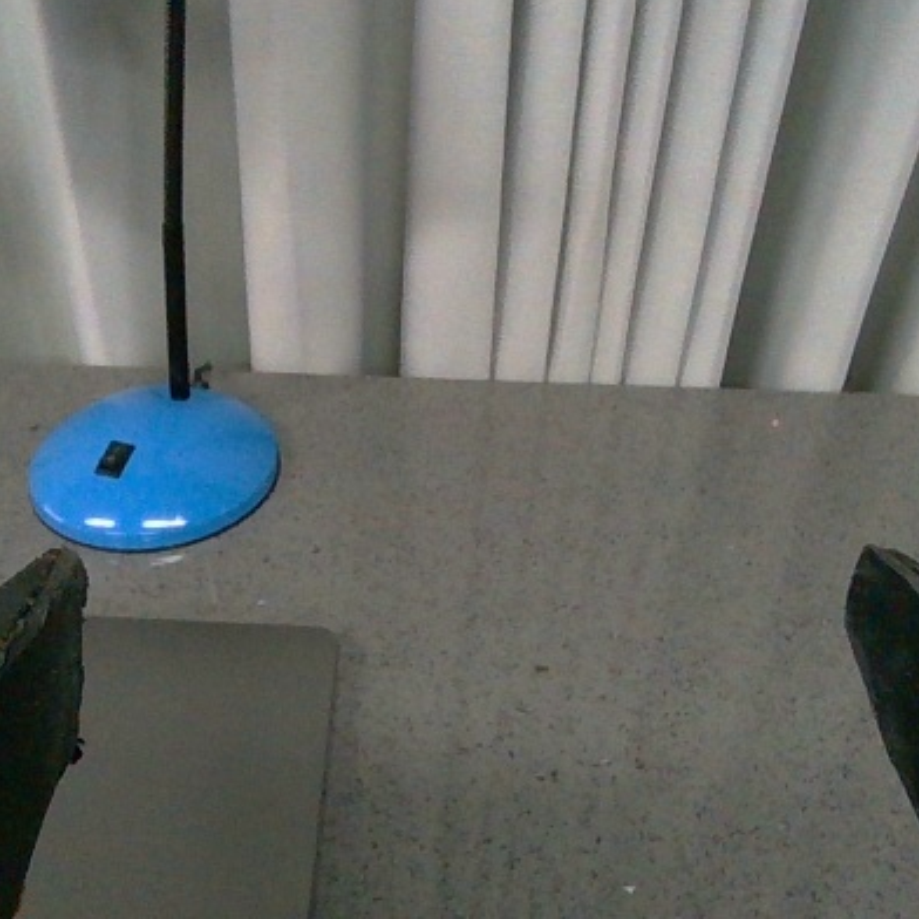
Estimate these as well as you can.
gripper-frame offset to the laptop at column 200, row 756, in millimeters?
77 left / 247 down / 165 forward
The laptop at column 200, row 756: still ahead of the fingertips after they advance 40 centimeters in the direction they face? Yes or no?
No.
